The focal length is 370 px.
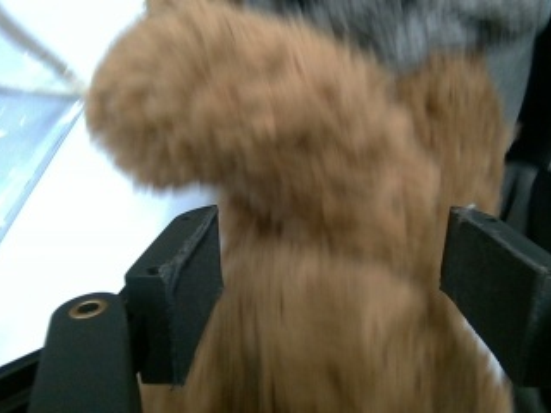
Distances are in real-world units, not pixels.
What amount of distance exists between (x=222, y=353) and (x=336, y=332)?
39 millimetres

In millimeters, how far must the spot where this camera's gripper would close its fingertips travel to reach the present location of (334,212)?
17

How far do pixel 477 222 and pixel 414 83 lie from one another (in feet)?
0.226

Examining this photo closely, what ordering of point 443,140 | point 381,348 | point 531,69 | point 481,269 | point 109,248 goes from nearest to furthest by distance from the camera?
point 481,269
point 381,348
point 443,140
point 109,248
point 531,69

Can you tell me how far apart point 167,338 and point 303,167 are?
72 mm

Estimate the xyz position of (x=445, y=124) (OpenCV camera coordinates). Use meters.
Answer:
(0.063, -0.031, 0.135)

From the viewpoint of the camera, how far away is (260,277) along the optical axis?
0.125m

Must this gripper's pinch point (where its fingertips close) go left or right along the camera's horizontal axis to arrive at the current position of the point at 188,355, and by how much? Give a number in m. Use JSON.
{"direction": "left", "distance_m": 0.036}

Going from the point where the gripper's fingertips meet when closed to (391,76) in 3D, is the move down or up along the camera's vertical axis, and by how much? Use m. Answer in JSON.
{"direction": "up", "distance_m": 0.053}

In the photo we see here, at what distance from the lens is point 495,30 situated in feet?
0.446

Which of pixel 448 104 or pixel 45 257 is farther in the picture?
pixel 45 257

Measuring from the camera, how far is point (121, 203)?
249mm

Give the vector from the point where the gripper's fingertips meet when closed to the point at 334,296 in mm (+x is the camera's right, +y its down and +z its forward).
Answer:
(2, 23, 10)

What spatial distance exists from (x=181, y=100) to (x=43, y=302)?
0.168 meters

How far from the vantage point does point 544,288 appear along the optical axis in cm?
6.3

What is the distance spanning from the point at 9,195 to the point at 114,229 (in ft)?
0.276

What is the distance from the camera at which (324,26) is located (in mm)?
131

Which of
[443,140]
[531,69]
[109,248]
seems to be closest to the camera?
[443,140]

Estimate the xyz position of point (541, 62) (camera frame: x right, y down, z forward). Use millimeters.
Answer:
(283, -153, 376)

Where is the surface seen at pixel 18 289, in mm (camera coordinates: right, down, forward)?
(-151, 49, 227)

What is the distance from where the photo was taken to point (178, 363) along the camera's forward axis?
0.239ft

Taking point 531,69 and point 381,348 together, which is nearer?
point 381,348

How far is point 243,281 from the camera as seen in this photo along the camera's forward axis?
0.123 metres

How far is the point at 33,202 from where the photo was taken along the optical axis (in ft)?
0.841

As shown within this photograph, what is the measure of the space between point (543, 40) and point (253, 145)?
0.394m

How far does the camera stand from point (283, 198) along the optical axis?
0.130 meters

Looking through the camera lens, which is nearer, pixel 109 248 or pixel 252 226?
pixel 252 226
